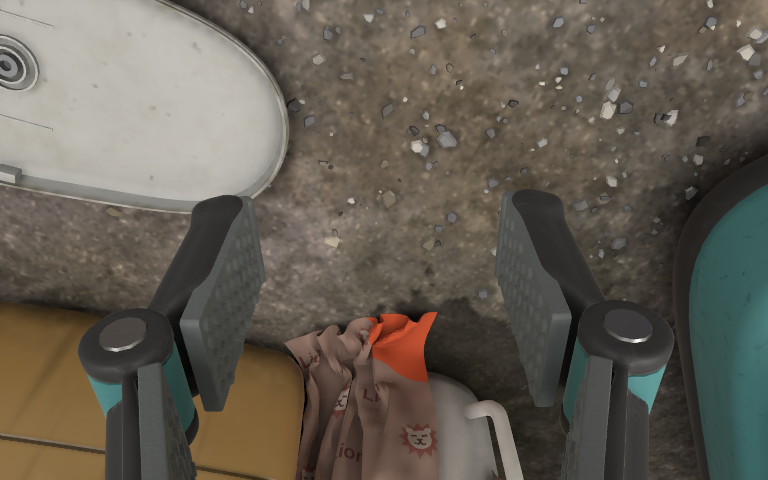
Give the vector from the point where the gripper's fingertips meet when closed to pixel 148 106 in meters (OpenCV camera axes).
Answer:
(-0.174, -0.105, 0.308)

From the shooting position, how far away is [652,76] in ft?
1.426

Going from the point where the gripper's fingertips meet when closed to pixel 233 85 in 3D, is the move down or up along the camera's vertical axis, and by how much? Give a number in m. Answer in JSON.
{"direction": "up", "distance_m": 0.118}

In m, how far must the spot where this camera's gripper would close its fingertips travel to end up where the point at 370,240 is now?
0.381

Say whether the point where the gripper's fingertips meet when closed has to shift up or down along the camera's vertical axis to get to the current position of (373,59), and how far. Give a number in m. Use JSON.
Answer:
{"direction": "up", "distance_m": 0.135}

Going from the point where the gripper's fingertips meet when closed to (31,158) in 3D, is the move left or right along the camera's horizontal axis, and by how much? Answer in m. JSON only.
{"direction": "left", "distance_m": 0.275}

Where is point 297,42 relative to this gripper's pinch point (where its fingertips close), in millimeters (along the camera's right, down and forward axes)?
(-60, -145, 284)

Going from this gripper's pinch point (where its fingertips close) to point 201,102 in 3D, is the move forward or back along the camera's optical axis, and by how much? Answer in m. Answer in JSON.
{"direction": "forward", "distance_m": 0.306}

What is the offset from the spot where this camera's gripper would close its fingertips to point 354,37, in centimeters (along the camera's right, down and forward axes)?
(-1.9, -14.8, 28.2)

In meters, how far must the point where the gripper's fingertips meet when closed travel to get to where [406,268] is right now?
0.399

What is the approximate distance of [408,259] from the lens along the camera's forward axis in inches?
20.80

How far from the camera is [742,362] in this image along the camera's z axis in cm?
41.5

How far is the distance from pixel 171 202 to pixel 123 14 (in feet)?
0.478

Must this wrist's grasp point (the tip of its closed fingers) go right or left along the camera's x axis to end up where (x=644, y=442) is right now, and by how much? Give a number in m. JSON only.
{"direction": "right", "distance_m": 0.041}

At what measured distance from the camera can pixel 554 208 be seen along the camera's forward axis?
0.130 metres

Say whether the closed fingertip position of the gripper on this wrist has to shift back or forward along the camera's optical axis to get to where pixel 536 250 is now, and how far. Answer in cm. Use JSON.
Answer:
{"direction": "back", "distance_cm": 1.8}

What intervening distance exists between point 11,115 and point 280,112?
0.203 meters

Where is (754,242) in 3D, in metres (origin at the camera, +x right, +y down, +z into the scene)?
(0.251, 0.002, 0.404)

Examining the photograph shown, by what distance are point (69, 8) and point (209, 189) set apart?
0.158m

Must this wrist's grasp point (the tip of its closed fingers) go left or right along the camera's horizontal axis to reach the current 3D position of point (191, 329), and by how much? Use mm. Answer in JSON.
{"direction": "left", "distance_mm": 32}
